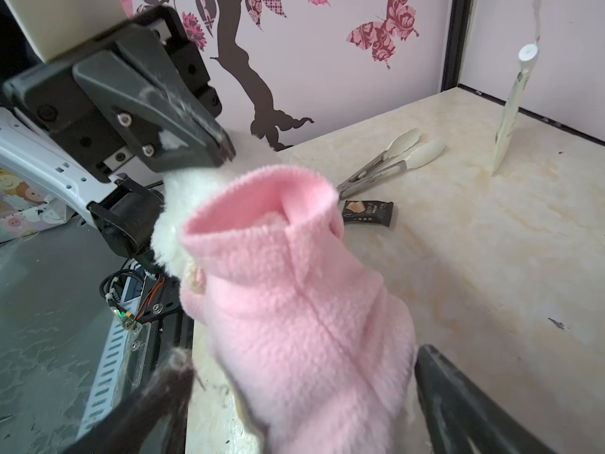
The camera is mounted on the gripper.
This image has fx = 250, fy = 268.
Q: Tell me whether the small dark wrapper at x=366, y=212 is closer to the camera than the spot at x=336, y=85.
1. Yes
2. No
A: 1.
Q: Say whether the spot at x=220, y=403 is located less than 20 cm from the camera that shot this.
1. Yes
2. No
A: 2.
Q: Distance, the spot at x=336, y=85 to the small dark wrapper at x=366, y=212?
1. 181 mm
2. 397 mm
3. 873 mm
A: 2.
